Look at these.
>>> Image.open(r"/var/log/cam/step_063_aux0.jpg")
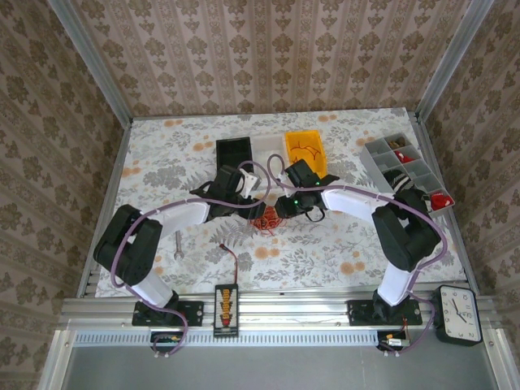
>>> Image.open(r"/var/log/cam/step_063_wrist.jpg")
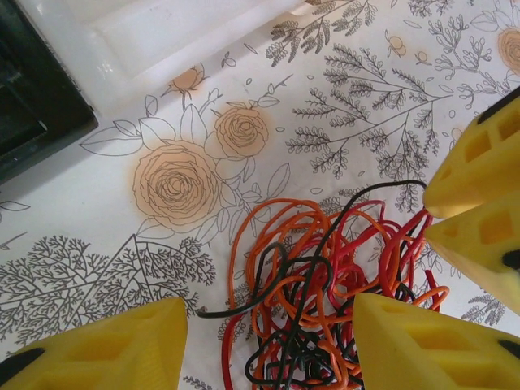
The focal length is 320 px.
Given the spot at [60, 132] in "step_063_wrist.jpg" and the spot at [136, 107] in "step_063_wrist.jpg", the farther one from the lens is the spot at [136, 107] in "step_063_wrist.jpg".
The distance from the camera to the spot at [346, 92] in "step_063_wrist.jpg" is 18 cm.
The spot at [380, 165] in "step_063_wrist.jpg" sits 18 cm from the camera.
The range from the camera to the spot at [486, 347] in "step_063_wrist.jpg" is 6 cm.
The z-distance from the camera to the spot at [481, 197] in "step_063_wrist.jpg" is 11 cm.
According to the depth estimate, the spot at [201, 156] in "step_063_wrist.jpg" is 15 cm from the camera.
